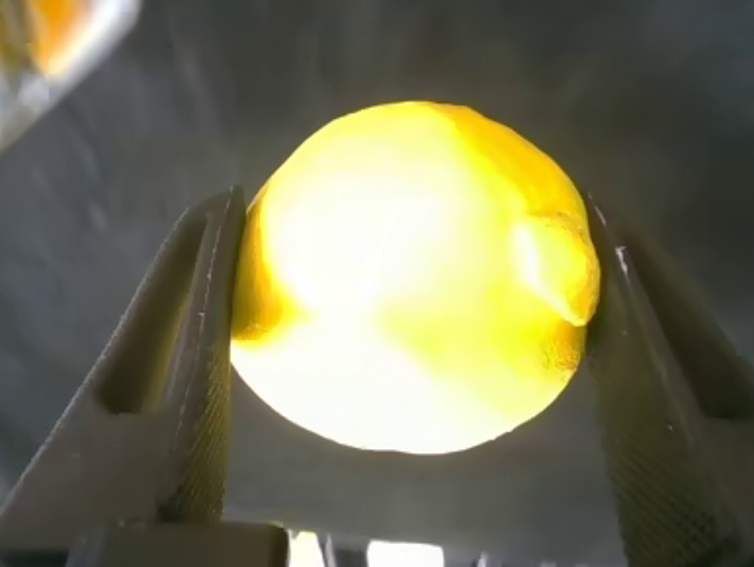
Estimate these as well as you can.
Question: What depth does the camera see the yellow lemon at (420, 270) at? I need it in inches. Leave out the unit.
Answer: 4.0

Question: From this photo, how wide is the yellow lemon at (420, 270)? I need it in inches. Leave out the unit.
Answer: 2.5

